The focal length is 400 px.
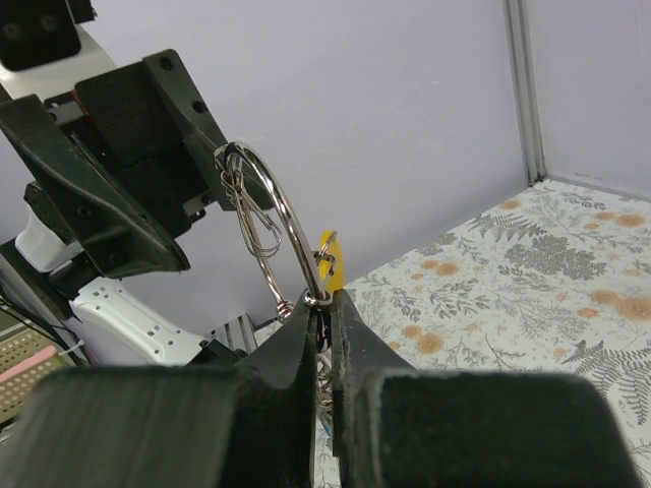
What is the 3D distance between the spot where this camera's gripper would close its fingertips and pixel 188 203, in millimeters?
151

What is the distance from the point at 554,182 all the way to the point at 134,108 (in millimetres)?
851

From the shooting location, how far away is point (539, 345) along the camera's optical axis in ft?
1.649

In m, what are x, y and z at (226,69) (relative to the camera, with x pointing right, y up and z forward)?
(-0.169, 0.295, 0.652)

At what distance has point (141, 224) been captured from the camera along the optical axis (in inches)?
6.99

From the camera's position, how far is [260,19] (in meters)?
0.642

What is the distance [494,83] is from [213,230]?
64.0 centimetres

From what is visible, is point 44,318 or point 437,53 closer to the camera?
point 44,318

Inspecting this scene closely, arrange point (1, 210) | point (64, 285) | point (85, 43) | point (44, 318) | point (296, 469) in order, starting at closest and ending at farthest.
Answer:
1. point (296, 469)
2. point (85, 43)
3. point (64, 285)
4. point (1, 210)
5. point (44, 318)

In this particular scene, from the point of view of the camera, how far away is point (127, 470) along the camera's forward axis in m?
0.029

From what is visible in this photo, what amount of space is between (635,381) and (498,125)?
1.953 ft

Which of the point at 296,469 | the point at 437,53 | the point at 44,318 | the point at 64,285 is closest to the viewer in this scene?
the point at 296,469

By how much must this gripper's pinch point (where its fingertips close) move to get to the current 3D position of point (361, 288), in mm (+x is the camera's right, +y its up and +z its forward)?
(62, -56, 598)

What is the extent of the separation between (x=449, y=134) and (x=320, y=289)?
77.8 centimetres

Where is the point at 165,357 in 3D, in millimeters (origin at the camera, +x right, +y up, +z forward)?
(-190, -126, 460)

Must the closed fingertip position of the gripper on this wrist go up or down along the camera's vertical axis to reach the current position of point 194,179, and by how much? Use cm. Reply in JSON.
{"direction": "up", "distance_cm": 6.3}

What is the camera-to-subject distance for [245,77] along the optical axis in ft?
2.182

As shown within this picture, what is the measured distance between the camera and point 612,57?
653mm

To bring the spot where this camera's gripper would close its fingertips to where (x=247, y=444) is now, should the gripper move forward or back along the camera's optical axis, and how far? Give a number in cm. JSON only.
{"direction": "back", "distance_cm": 11.7}

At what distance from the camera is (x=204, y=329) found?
80.2cm

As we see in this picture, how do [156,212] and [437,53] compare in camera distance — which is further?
[437,53]

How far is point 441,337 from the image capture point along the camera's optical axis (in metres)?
0.572

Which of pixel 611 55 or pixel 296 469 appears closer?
pixel 296 469

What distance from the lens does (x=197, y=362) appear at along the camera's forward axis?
0.465m

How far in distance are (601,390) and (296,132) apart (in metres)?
0.589

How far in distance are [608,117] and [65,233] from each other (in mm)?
849

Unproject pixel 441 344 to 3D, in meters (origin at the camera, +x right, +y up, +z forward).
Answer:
(0.159, -0.135, 0.561)
